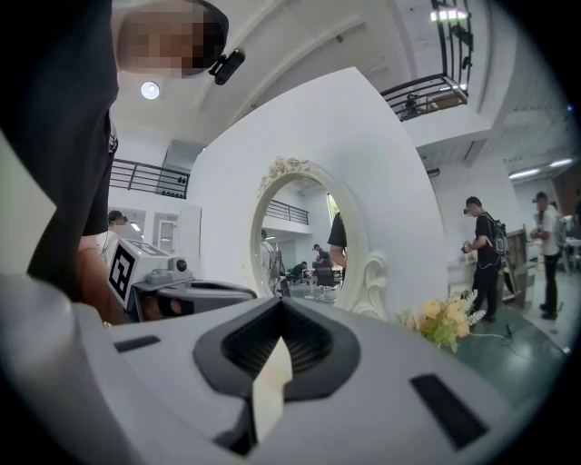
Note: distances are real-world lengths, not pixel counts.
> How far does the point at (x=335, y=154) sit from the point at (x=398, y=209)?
~26.3 cm
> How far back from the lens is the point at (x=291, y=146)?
Its depth is about 55.8 cm.
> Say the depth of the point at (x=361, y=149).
That's 35.8 cm.
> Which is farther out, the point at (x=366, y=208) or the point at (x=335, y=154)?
The point at (x=335, y=154), by depth.
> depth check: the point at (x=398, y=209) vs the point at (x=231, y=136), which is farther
I'd go with the point at (x=231, y=136).
